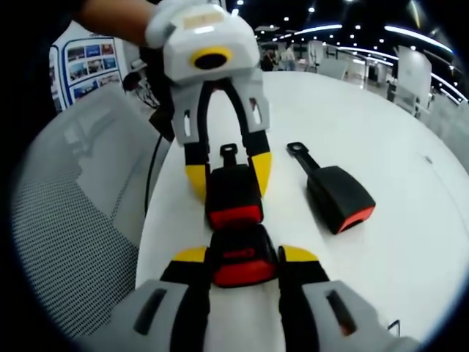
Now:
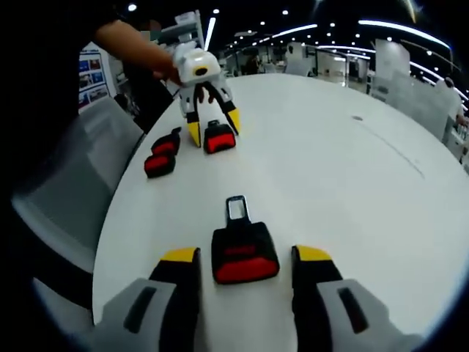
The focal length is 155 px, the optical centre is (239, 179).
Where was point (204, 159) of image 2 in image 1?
[323, 246]
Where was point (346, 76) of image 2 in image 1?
[365, 79]
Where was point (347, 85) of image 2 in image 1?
[366, 88]
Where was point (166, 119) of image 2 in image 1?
hidden
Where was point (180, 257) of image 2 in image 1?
on the gripper
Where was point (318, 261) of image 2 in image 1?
on the gripper
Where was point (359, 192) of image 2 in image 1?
out of view
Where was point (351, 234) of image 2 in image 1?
out of view
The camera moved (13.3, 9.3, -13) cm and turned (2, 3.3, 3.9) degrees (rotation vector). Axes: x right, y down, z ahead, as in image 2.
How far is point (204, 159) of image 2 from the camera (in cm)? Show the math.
Match in image 1: (323, 246)
Lens distortion: too large to triangulate
Estimated depth ~ 24.9 cm
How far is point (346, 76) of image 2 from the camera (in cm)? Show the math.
Match in image 1: (365, 79)
Lens distortion: too large to triangulate
Estimated depth ~ 372.0 cm
